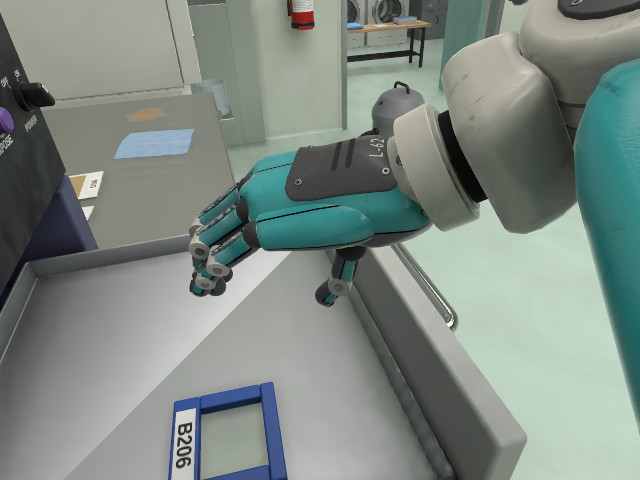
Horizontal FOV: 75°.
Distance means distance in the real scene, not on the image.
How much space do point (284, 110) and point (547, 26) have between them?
122.16 inches

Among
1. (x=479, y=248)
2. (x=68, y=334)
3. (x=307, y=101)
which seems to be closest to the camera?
(x=68, y=334)

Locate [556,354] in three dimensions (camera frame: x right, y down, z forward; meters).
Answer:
(0.805, 0.390, 1.428)

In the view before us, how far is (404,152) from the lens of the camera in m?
0.132

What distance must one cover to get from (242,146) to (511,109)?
121.73 inches

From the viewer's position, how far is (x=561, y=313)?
158.4 centimetres

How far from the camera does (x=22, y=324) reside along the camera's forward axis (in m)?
0.373

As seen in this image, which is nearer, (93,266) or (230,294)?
(230,294)

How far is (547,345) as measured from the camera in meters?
1.461

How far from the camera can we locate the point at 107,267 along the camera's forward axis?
0.437 metres

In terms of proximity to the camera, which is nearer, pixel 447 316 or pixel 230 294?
pixel 447 316

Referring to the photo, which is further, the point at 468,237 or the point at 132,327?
the point at 468,237

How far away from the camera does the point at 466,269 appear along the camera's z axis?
1.818m

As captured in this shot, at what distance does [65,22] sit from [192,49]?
30.8cm

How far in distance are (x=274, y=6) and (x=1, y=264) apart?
2.842m

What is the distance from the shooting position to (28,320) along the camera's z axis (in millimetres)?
377

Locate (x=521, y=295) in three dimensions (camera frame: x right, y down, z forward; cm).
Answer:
(80.3, 22.1, 167.2)

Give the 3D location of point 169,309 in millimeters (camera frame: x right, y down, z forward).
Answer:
(-137, 63, 382)

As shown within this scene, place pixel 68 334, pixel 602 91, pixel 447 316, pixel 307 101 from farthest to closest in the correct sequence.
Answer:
pixel 307 101 > pixel 68 334 > pixel 447 316 > pixel 602 91

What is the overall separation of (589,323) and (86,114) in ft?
5.749

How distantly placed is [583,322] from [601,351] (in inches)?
5.33

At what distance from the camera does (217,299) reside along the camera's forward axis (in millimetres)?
390

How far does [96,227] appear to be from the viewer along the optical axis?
0.596 metres
